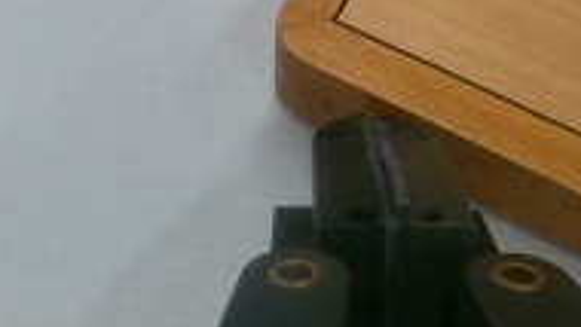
From where the picture was taken, the spot at (579,197) is about 0.097 m away.
The actual distance between the spot at (148,62) and the spot at (258,160) is close to 0.029 m.
The distance from the camera to the spot at (573,301) is 0.067 m.
The image puts the spot at (81,71) at a depth of 0.125 m.
